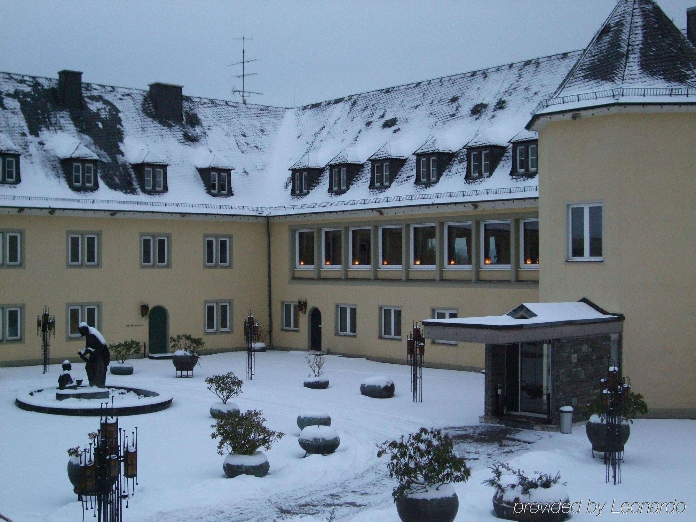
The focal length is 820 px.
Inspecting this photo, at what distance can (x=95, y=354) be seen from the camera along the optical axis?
25.0m

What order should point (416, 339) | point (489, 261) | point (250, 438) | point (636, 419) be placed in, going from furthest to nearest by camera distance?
point (489, 261) → point (416, 339) → point (636, 419) → point (250, 438)

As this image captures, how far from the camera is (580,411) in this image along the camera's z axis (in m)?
21.5

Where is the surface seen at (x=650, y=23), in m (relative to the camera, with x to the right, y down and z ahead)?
(9.25, -7.27, 25.20)

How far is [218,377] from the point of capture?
23406mm

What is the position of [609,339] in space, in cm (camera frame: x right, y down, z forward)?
(710, 214, 2238)

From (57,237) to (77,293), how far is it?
8.26ft

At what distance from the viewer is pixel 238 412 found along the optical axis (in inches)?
711

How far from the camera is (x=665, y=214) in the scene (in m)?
22.9

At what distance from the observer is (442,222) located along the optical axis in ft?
111

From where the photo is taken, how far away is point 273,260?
40969 millimetres

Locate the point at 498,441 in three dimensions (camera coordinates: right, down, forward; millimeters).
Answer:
(3644, 4359, 19891)

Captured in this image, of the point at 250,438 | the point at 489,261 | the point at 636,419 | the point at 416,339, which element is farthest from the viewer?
the point at 489,261

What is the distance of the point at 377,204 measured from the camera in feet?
115

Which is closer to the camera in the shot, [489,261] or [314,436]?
[314,436]

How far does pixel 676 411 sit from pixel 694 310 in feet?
9.30

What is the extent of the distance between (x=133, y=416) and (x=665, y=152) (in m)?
16.6

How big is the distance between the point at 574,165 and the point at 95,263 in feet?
70.1

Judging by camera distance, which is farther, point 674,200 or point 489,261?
point 489,261

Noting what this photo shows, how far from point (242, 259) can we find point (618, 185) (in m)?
21.4

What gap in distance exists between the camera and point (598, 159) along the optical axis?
2330 centimetres

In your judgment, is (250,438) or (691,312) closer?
(250,438)

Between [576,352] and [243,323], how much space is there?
21.8 m
